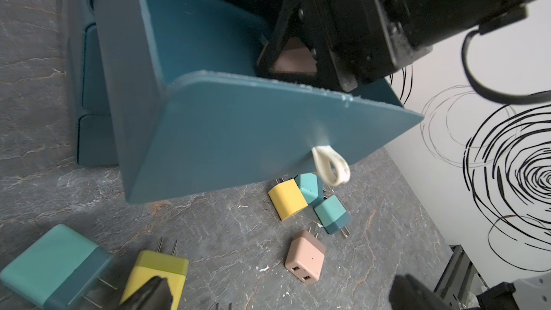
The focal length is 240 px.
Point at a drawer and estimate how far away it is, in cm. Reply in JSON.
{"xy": [212, 127], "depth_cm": 7.7}
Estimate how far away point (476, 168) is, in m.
0.60
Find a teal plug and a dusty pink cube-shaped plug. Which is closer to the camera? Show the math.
Teal plug: at (52, 273), depth ~ 15.9 cm
Dusty pink cube-shaped plug: at (305, 255), depth ~ 29.1 cm
Compare the depths: 15.9 < 29.1
Closer to the camera: teal plug
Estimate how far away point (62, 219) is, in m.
0.20
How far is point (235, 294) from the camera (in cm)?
24.7
